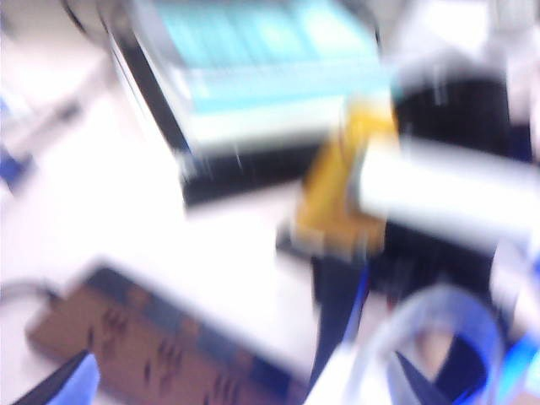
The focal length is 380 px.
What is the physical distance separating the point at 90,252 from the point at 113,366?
4.19 inches

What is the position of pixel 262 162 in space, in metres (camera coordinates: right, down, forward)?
(-0.014, -0.041, 0.376)

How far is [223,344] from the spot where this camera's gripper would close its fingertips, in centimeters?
18.6

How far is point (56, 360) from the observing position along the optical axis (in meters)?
0.241

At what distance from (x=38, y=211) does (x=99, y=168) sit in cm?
6.7

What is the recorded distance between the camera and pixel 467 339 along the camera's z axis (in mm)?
166

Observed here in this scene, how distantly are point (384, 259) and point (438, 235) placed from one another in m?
0.030

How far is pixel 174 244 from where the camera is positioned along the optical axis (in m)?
0.338

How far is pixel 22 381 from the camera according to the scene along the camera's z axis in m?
0.247

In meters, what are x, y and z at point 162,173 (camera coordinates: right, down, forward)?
(-0.114, -0.030, 0.379)

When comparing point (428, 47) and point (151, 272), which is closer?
point (151, 272)

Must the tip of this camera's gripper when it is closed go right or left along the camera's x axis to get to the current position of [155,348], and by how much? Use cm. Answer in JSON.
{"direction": "left", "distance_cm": 7.1}

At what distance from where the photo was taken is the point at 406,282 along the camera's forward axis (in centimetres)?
19.9

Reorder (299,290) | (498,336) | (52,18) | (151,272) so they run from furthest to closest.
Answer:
(52,18) → (299,290) → (151,272) → (498,336)

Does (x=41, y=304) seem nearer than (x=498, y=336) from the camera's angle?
No

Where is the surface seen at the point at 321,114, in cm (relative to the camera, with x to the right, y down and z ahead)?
(4.6, -9.4, 40.5)

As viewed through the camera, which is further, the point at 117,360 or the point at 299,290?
the point at 299,290

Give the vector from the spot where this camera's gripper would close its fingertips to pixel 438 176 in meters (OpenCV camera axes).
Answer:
(0.067, -0.048, 0.043)

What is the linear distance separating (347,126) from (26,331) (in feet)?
0.854

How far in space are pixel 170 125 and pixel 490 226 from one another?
0.297 meters

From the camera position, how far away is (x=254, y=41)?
400 mm

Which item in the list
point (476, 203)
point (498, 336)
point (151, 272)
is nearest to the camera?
point (476, 203)

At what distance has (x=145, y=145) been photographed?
15.74 inches

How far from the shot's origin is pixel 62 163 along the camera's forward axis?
35.8 cm

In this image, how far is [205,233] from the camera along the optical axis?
1.161 ft

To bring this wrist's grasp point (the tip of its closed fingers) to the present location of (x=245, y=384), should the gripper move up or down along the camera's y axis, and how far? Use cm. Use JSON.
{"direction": "down", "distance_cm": 8.2}

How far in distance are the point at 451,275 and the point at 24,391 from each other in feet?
0.878
